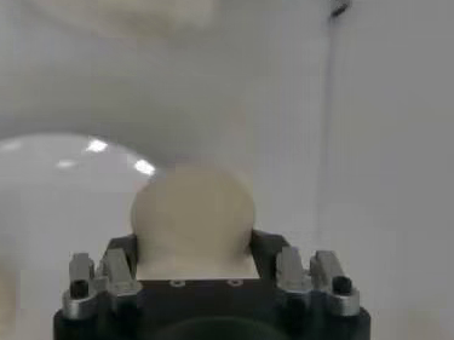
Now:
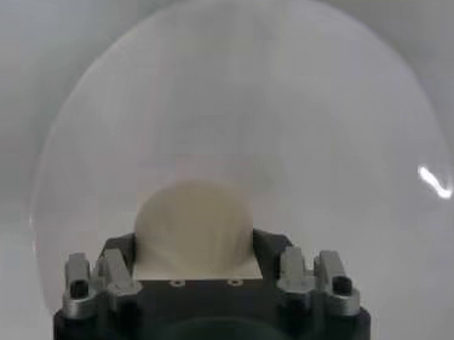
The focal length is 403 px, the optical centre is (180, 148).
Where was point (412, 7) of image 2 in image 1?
[181, 145]
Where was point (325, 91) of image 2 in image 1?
[106, 209]
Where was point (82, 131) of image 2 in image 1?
out of view
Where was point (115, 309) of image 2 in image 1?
on the gripper
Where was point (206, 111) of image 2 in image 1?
[9, 226]
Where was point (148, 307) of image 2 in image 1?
on the gripper
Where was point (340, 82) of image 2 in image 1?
[117, 204]
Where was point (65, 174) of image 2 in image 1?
out of view
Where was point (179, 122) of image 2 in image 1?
out of view
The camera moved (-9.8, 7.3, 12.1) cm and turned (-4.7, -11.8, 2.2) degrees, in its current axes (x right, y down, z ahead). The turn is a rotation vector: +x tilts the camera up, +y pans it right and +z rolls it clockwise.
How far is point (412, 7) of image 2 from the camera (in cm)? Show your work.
Match in image 1: (181, 145)
Lens distortion: small
Corrected for the turn = (181, 145) rotated by (4.7, 11.8, -2.2) degrees = (265, 110)
Disparity in x = 265 - 412 = -147 px
Pixels from centre = 265 - 180 = 85 px
Depth = (focal length * move right - pixels from centre * move ahead) / disparity = (403 * (-9.8) - 85 * 12.1) / (-147) = (-3949.4 - 1028.5) / (-147) = -4977.9 / (-147) = 33.9 cm
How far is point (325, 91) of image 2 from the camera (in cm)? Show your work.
Match in image 1: (106, 209)
Lens distortion: small
Corrected for the turn = (106, 209) rotated by (4.7, 11.8, -2.2) degrees = (192, 176)
Disparity in x = 192 - 325 = -133 px
Pixels from centre = 192 - 180 = 12 px
Depth = (focal length * move right - pixels from centre * move ahead) / disparity = (403 * (-9.8) - 12 * 12.1) / (-133) = (-3949.4 - 145.2) / (-133) = -4094.6 / (-133) = 30.8 cm
